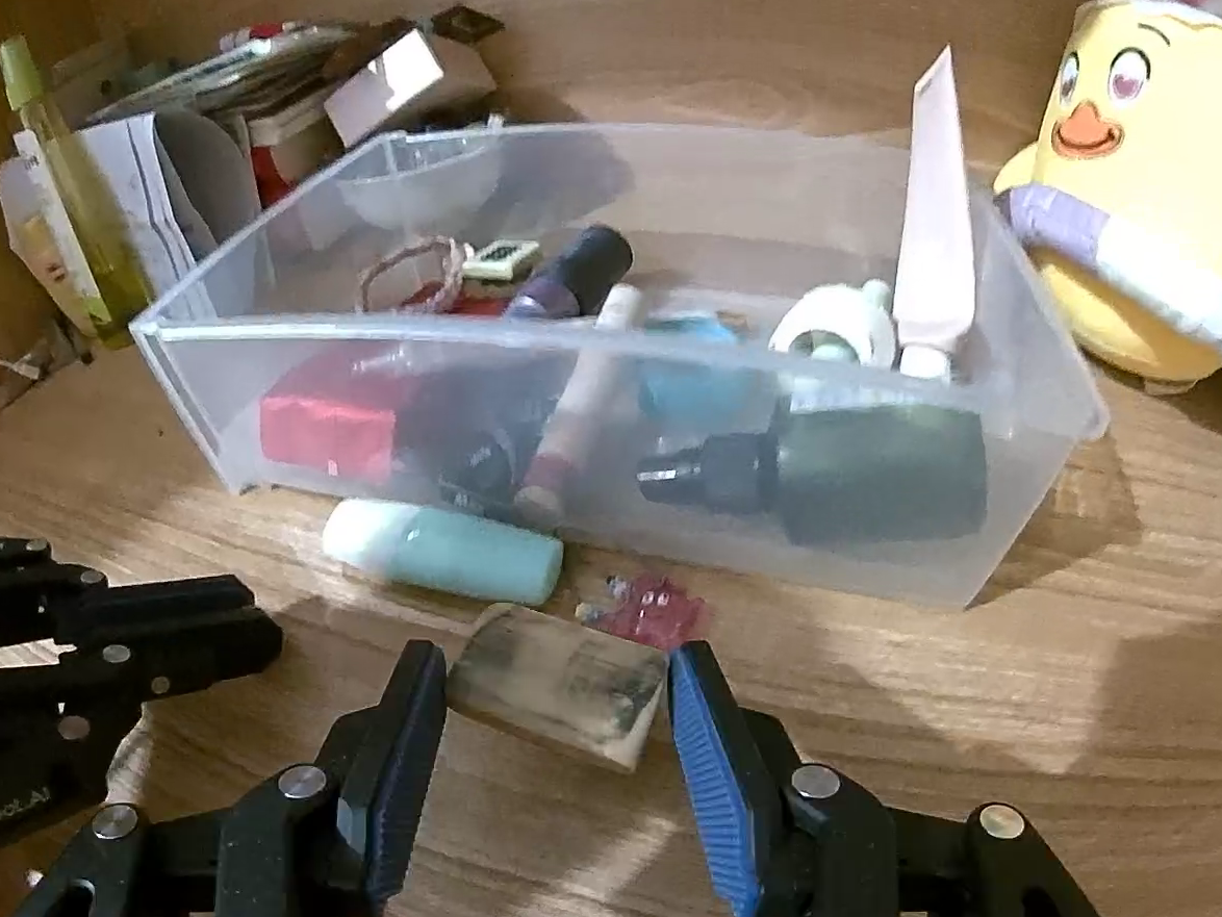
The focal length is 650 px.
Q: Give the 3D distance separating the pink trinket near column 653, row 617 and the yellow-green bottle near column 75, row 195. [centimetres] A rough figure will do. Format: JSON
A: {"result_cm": 38}
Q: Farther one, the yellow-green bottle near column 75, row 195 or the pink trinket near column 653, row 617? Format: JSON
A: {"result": "yellow-green bottle"}
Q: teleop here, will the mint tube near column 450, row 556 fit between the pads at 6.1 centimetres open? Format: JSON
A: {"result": true}
